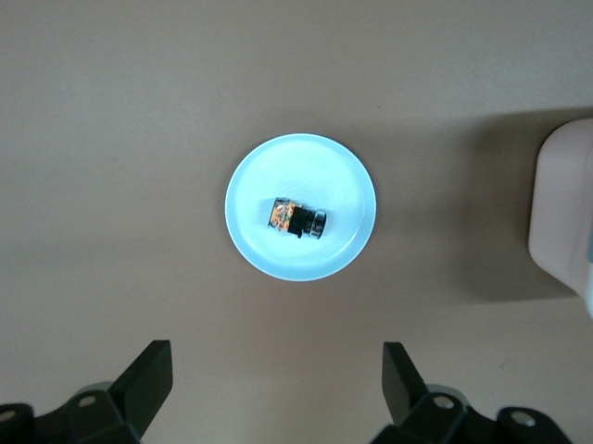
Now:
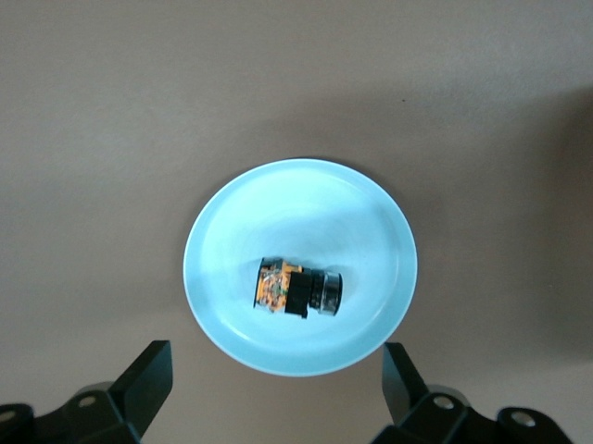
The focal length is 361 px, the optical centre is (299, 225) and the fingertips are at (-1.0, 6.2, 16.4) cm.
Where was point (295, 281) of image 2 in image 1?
[296, 212]
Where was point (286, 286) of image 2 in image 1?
[291, 214]
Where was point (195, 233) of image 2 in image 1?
[235, 177]
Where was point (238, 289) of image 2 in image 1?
[258, 217]
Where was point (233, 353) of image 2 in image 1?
[250, 261]
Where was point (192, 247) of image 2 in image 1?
[232, 186]
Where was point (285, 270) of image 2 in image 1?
[291, 205]
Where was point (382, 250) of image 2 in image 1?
[354, 201]
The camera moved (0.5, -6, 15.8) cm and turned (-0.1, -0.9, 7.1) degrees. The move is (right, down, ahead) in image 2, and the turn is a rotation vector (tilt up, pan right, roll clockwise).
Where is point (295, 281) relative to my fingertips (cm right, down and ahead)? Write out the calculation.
In image 1: (296, 212)
Lens distortion: small
Without the rotation = (296, 212) rotated by (0.1, 0.9, -7.1) degrees = (300, 211)
Disparity in y = 211 − 281 = -70 px
Pixels from centre = 211 − 225 = -14 px
Depth = (focal length × move down − pixels from centre × move ahead) / disparity = (361 × (-6) − (-14) × 15.8) / (-70) = (-2166 − (-221.2)) / (-70) = -1944.8 / (-70) = 27.8 cm
Right of the camera = (x − centre x) × depth / focal length = (295 − 299) × 27.8 / 361 = -0.3 cm
Down from the camera = (y − centre y) × depth / focal length = (281 − 225) × 27.8 / 361 = 4.3 cm
Offset = (right, down, depth) − fingertips = (-0.3, 4.3, 27.8) − (-1.0, 6.2, 16.4) = (0.7, -1.9, 11.4) cm
Would the fingertips close on that exact spot? no
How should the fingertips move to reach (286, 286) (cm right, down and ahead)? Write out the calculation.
In image 1: (291, 214)
Lens distortion: small
Without the rotation = (291, 214) rotated by (0.1, 0.9, -7.1) degrees = (295, 214)
Disparity in y = 214 − 286 = -72 px
Pixels from centre = 214 − 225 = -11 px
Depth = (focal length × move down − pixels from centre × move ahead) / disparity = (361 × (-6) − (-11) × 15.8) / (-72) = (-2166 − (-173.8)) / (-72) = -1992.2 / (-72) = 27.7 cm
Right of the camera = (x − centre x) × depth / focal length = (286 − 299) × 27.7 / 361 = -1.0 cm
Down from the camera = (y − centre y) × depth / focal length = (286 − 225) × 27.7 / 361 = 4.7 cm
Offset = (right, down, depth) − fingertips = (-1.0, 4.7, 27.7) − (-1.0, 6.2, 16.4) = (0.0, -1.5, 11.3) cm
Would the fingertips close on that exact spot? no
